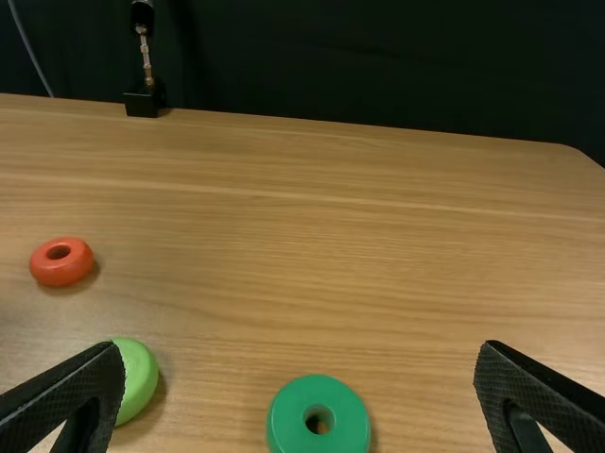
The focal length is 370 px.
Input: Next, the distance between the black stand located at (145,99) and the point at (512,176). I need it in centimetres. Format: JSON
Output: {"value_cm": 53.9}
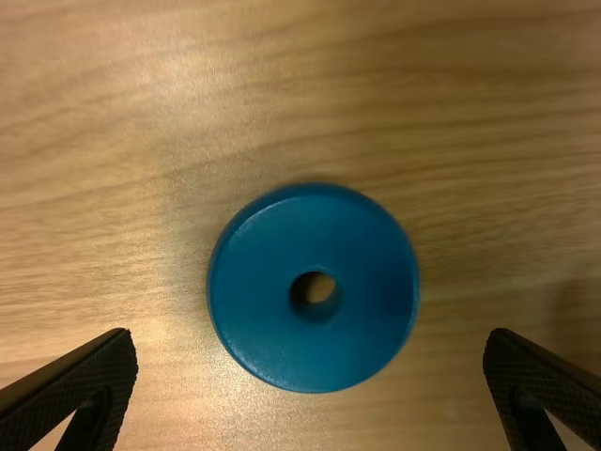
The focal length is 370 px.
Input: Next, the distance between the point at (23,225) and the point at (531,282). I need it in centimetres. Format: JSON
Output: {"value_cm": 17.9}
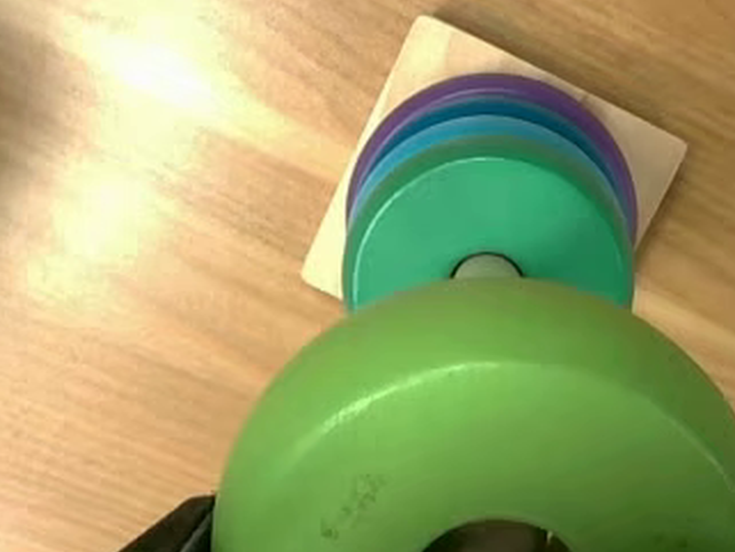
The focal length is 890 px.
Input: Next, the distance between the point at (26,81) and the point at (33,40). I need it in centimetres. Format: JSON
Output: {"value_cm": 1.2}
